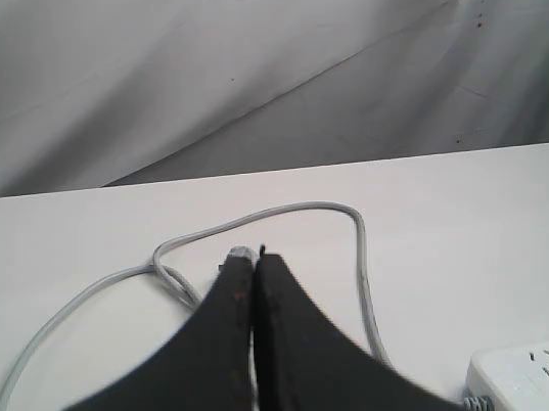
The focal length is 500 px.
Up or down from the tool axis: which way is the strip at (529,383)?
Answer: down
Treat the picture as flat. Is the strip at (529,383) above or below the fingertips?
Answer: below
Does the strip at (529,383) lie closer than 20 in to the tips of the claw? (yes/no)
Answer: yes
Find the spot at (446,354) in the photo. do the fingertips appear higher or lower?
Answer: higher
